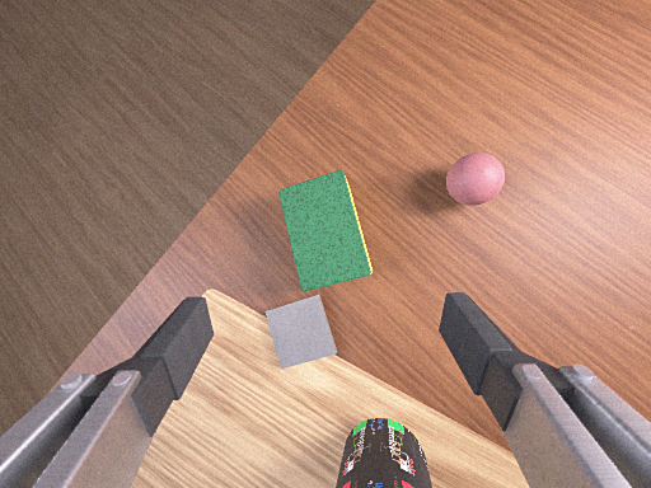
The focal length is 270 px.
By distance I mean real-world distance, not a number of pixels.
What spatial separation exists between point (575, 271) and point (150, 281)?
0.39 metres

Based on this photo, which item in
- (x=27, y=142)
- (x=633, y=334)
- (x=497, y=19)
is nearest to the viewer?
(x=633, y=334)

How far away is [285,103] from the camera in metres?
1.15

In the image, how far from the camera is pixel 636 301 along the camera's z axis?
0.20 meters

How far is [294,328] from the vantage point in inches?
9.46

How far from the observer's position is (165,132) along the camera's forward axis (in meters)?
1.27

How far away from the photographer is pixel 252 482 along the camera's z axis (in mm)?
242

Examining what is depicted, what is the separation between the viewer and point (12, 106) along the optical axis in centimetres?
150.0

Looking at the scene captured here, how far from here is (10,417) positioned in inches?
51.66

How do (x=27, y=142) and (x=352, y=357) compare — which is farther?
(x=27, y=142)

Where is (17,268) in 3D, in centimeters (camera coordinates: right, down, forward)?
(-160.0, 12.9, 138.7)

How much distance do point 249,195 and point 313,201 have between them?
0.292 ft

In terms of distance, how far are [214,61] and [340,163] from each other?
4.476 feet

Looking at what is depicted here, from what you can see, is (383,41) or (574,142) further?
(383,41)

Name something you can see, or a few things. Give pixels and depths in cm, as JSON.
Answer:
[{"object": "tile", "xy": [300, 332], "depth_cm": 23.9}, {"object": "sponge", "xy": [324, 231], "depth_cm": 20.8}, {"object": "ball", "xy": [474, 178], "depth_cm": 19.1}]

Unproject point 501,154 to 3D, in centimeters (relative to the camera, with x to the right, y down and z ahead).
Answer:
(14.8, -7.5, 22.4)

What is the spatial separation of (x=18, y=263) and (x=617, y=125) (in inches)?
85.82

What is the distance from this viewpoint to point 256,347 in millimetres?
252
